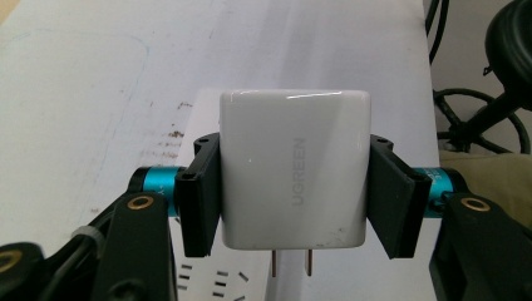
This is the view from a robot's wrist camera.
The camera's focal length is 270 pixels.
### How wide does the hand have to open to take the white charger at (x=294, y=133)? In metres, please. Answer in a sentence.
A gripper closing on the white charger at (x=294, y=133) needs an opening of about 0.048 metres.

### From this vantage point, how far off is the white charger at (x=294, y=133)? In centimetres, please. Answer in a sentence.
From the lens, the white charger at (x=294, y=133) is about 8.9 centimetres away.

